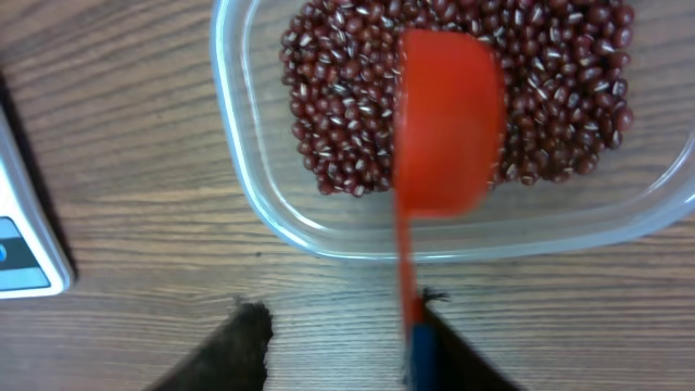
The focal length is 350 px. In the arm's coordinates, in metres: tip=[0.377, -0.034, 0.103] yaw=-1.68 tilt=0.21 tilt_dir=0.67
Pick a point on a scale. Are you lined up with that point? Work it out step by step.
Scale: at (37, 275)
Going straight down, the gripper lands at: (375, 203)
Gap right in the image ≈ -0.227 m
Gap up in the image ≈ -0.058 m
Image right, in the arm's axes = (cos(yaw), sin(yaw)) = (cos(-1.68), sin(-1.68)) = (-0.109, -0.994)
Image up, in the arm's axes = (-sin(yaw), cos(yaw)) = (0.994, -0.109)
Move = gap right × image right + gap up × image up = -0.227 × (-0.109, -0.994) + (-0.058) × (0.994, -0.109) = (-0.033, 0.232) m
Goal = tip + move = (0.377, -0.034) + (-0.033, 0.232) = (0.344, 0.198) m
Length of the move = √((-0.033)² + 0.232²) = 0.234 m
Lined up (within 0.02 m)? 0.234 ≥ 0.02, so no
